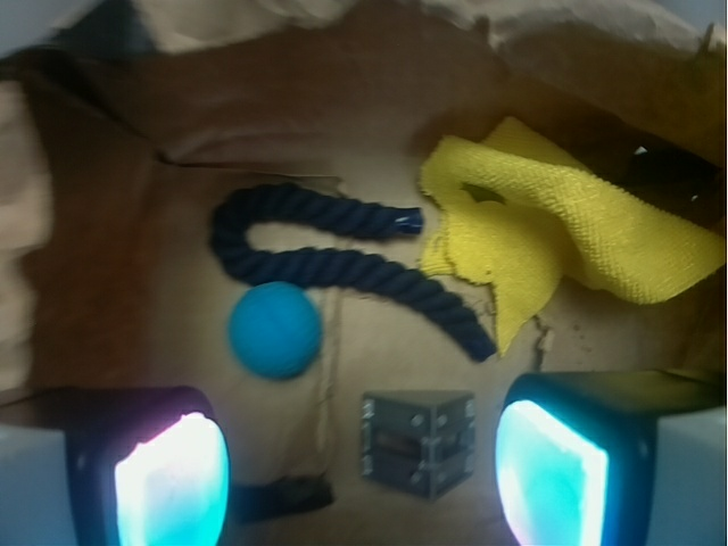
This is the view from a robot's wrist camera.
**Question:** Tell me the distance from the viewpoint to the grey metal plate at pixel (415, 441).
a: 0.20 meters
b: 0.42 meters
c: 0.91 meters
d: 0.09 meters
**Answer:** a

**Question:** If you measured straight from the grey metal plate at pixel (415, 441) to the yellow cloth at pixel (546, 233) with a ruler, what would you get?
a: 0.08 meters
b: 0.03 meters
c: 0.13 meters
d: 0.05 meters
**Answer:** c

**Question:** depth from camera for the yellow cloth at pixel (546, 233)
a: 0.20 meters
b: 0.12 meters
c: 0.34 meters
**Answer:** a

**Question:** How far are the point at (238, 203) and the point at (160, 222) from each other?
a: 0.05 meters
b: 0.03 meters
**Answer:** a

**Question:** Work out whether the point at (379, 129) or the blue ball at pixel (274, 330) is the more distant one.
a: the point at (379, 129)
b: the blue ball at pixel (274, 330)
**Answer:** a

